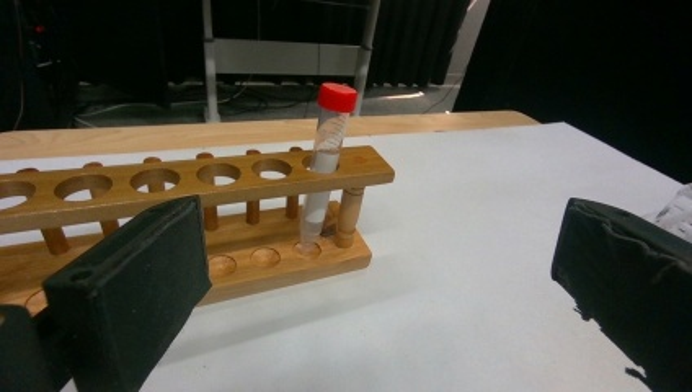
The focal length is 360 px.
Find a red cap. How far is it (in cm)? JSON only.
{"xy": [337, 95], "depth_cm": 18.8}
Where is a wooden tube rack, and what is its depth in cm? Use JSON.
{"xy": [258, 262], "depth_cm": 24.1}
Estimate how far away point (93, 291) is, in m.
0.053
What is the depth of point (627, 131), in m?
0.968
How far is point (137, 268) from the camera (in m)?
0.062
